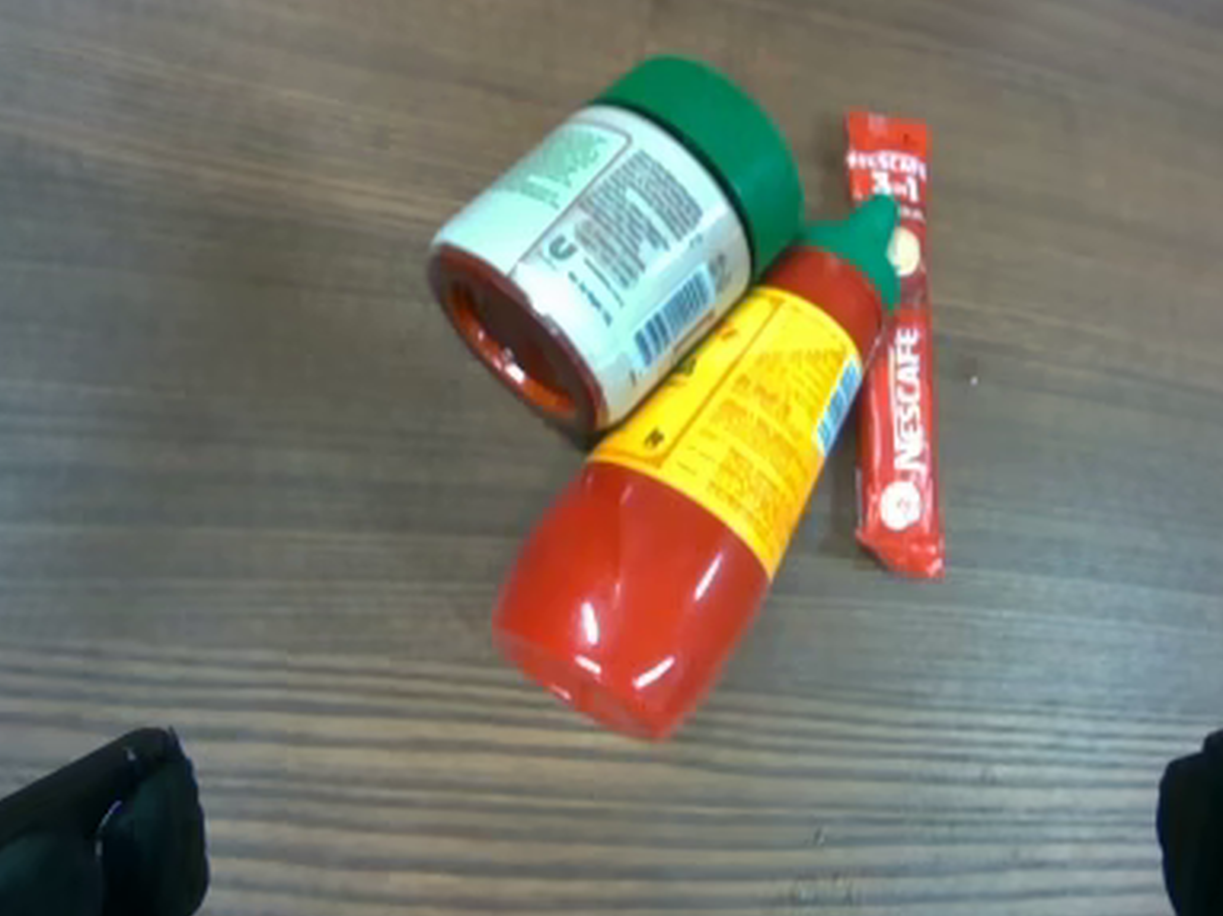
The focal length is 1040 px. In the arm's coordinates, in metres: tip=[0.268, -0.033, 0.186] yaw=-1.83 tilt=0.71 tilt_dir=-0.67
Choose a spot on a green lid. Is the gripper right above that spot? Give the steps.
Green lid: pixel (672, 87)
Where the gripper would land: (450, 671)
Offset right in the picture ≈ 0.041 m
Offset up in the picture ≈ 0.149 m
Picture right, in the arm's axes = (cos(yaw), sin(yaw)) = (cos(-1.83), sin(-1.83)) = (-0.256, -0.967)
Picture up, in the arm's axes = (-sin(yaw), cos(yaw)) = (0.967, -0.256)
Move = offset right × picture right + offset up × picture up = 0.041 × (-0.256, -0.967) + 0.149 × (0.967, -0.256) = (0.134, -0.078) m
New position = tip + move = (0.268, -0.033) + (0.134, -0.078) = (0.402, -0.111) m
Distance to move = √(0.134² + (-0.078)²) = 0.155 m
Lined up (within 0.02 m)? 0.155 ≥ 0.02, so no
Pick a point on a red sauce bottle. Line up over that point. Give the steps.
Red sauce bottle: pixel (649, 560)
Where the gripper would land: (450, 671)
Offset right in the picture ≈ 0.039 m
Offset up in the picture ≈ 0.028 m
Picture right, in the arm's axes = (cos(yaw), sin(yaw)) = (cos(-1.83), sin(-1.83)) = (-0.256, -0.967)
Picture up, in the arm's axes = (-sin(yaw), cos(yaw)) = (0.967, -0.256)
Move = offset right × picture right + offset up × picture up = 0.039 × (-0.256, -0.967) + 0.028 × (0.967, -0.256) = (0.017, -0.045) m
New position = tip + move = (0.268, -0.033) + (0.017, -0.045) = (0.285, -0.078) m
Distance to move = √(0.017² + (-0.045)²) = 0.048 m
Already lined up (within 0.02 m)? 0.048 ≥ 0.02, so no
